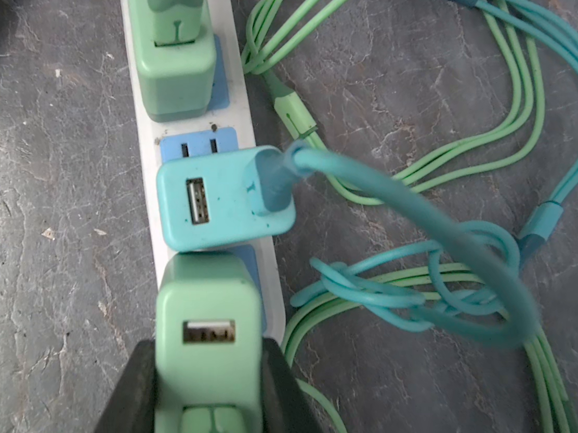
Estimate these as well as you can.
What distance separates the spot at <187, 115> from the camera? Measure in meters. 0.133 m
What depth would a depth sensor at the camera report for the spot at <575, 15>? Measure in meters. 0.246 m
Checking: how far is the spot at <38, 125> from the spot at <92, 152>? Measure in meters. 0.030 m
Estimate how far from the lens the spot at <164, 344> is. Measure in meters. 0.082 m
